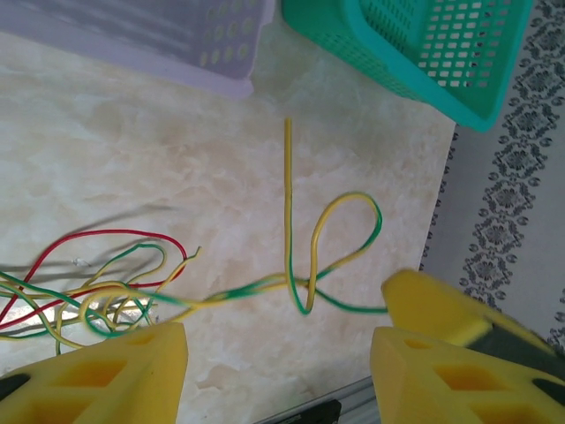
What direction should the gripper shift laterally to get closer to the teal basket @ <444, 53>? Right
in this photo, which way does the lilac basket @ <199, 43> have to slide to end up at the teal basket @ <444, 53>: right or left? Right
To reach where the teal basket @ <444, 53> sits, must the lilac basket @ <199, 43> move closer to the camera or farther from the camera? Farther
